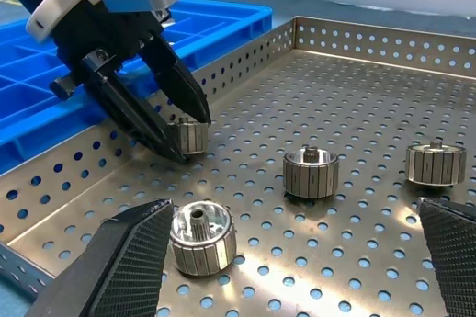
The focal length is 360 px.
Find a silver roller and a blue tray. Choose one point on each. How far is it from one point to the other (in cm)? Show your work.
Silver roller: at (202, 226), depth ≈ 19.2 cm
Blue tray: at (8, 102), depth ≈ 30.9 cm
Offset in the image plane ≈ 20.4 cm
Depth offset = 30.9 - 19.2 = 11.7 cm
Total distance = √(offset in the image plane² + depth offset²) = √(20.4² + 11.7²) = 23.5 cm
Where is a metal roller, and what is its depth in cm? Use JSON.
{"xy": [436, 164], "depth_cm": 23.8}
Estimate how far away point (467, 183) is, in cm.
25.8
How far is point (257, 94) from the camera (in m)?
0.387
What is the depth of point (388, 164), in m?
0.279
